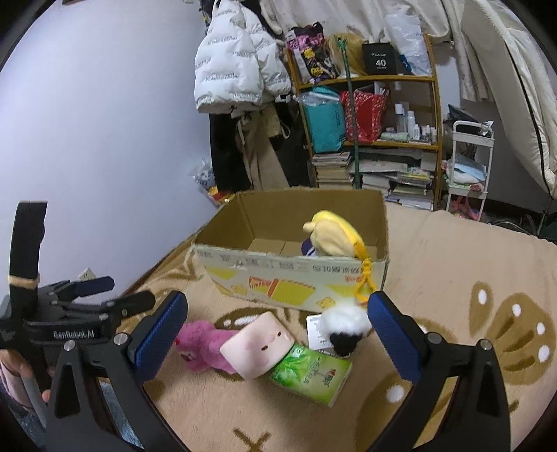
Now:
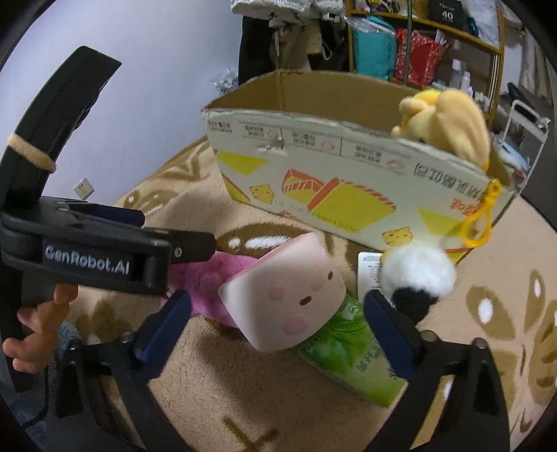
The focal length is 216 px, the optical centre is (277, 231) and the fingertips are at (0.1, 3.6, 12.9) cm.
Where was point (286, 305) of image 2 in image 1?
[254, 351]
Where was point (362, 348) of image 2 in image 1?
[305, 371]
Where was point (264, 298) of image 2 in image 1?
[242, 350]
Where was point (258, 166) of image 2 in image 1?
[232, 275]
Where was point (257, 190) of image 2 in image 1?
[236, 288]
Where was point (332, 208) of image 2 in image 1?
[281, 294]
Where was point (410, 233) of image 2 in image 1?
[332, 299]
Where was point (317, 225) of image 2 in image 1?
[277, 304]
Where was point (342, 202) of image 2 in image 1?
[285, 290]
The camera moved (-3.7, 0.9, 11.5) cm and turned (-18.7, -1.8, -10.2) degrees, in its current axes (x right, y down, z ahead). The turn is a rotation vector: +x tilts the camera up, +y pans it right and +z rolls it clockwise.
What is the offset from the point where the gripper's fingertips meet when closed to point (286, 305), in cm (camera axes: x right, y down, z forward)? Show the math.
Same point in image 1: (254, 351)
Lens distortion: too large to triangulate
Depth ≈ 11.0 cm
Right of the camera ≈ 0.4 cm
Down from the camera ≈ 4.0 cm
Offset = (right, down, depth) - fingertips = (0.4, 4.0, 11.0) - (0.1, 3.6, 12.9) = (0.3, 0.4, -1.9) cm
Between the fingers? yes
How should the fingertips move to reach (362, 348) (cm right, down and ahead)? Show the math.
Same point in image 1: (305, 371)
Lens distortion: too large to triangulate
Depth ≈ 11.2 cm
Right of the camera ≈ 5.2 cm
Down from the camera ≈ 7.3 cm
Offset = (right, down, depth) - fingertips = (5.2, 7.3, 11.2) - (0.1, 3.6, 12.9) = (5.1, 3.7, -1.7) cm
Between the fingers? no
